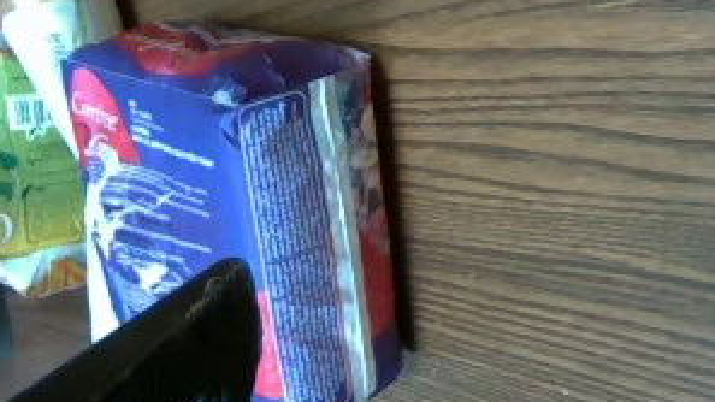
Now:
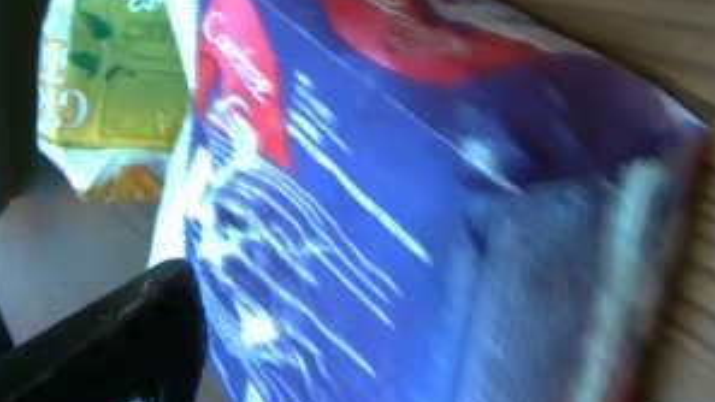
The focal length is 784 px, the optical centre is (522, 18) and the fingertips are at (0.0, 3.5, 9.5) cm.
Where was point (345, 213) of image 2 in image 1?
[172, 167]
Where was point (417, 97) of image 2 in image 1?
[189, 82]
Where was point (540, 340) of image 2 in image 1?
[288, 189]
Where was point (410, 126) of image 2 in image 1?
[186, 97]
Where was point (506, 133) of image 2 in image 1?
[236, 82]
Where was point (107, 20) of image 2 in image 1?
[11, 152]
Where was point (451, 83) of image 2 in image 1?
[207, 69]
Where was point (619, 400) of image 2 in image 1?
[371, 232]
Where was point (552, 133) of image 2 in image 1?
[266, 77]
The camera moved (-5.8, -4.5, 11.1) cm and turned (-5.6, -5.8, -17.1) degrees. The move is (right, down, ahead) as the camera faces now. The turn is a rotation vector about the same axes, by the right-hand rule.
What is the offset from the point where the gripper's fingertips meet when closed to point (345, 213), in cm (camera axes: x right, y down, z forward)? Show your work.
Same point in image 1: (172, 167)
Lens distortion: small
Corrected for the turn = (172, 167) rotated by (5.6, 5.8, 17.1) degrees = (249, -7)
Disparity in y = -7 − 213 = -220 px
Pixels from centre = -7 − 18 = -25 px
Depth = (focal length × move down − pixels from centre × move ahead) / disparity = (784 × (-4.5) − (-25) × 11.1) / (-220) = (-3528 − (-277.5)) / (-220) = -3250.5 / (-220) = 14.8 cm
Right of the camera = (x − centre x) × depth / focal length = (345 − 522) × 14.8 / 784 = -3.3 cm
Down from the camera = (y − centre y) × depth / focal length = (213 − 18) × 14.8 / 784 = 3.7 cm
From the fingertips = (right, down, depth) − fingertips = (-3.3, 3.7, 14.8) − (0.0, 3.5, 9.5) = (-3.3, 0.2, 5.3) cm
Would the fingertips close on that exact spot? no
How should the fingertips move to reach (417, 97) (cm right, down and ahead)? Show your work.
Same point in image 1: (189, 82)
Lens distortion: small
Corrected for the turn = (189, 82) rotated by (5.6, 5.8, 17.1) degrees = (285, -80)
Disparity in y = -80 − 97 = -177 px
Pixels from centre = -80 − 18 = -98 px
Depth = (focal length × move down − pixels from centre × move ahead) / disparity = (784 × (-4.5) − (-98) × 11.1) / (-177) = (-3528 − (-1087.8)) / (-177) = -2440.2 / (-177) = 13.8 cm
Right of the camera = (x − centre x) × depth / focal length = (417 − 522) × 13.8 / 784 = -1.8 cm
Down from the camera = (y − centre y) × depth / focal length = (97 − 18) × 13.8 / 784 = 1.4 cm
From the fingertips = (right, down, depth) − fingertips = (-1.8, 1.4, 13.8) − (0.0, 3.5, 9.5) = (-1.8, -2.1, 4.3) cm
Would the fingertips close on that exact spot? no
